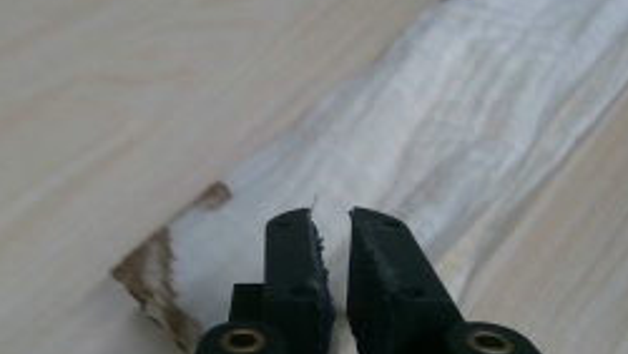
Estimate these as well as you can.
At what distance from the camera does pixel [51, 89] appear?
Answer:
Depth: 0.188 m.
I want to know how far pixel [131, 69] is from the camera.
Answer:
Estimated at 0.198 m.
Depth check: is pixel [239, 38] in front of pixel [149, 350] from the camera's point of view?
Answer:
No
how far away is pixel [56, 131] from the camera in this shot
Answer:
I'd estimate 0.178 m.
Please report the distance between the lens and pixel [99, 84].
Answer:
It's about 0.192 m away.
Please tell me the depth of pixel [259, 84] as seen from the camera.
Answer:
Roughly 0.203 m from the viewpoint.
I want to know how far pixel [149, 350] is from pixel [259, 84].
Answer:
It's about 0.104 m.
